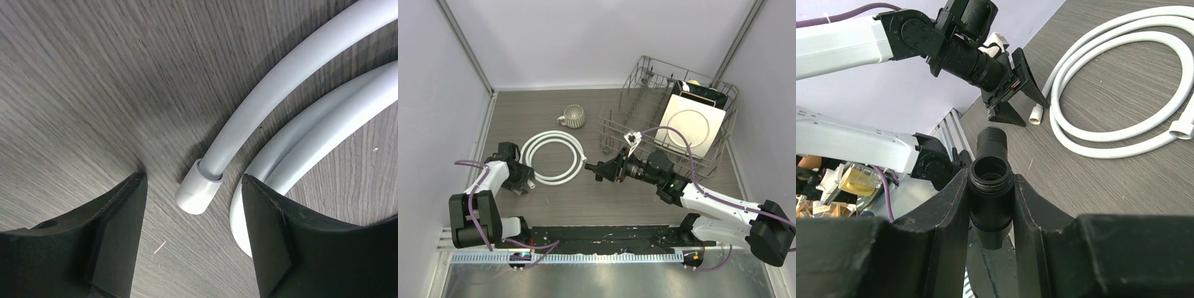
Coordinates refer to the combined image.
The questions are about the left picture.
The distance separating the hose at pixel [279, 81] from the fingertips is 7 cm.
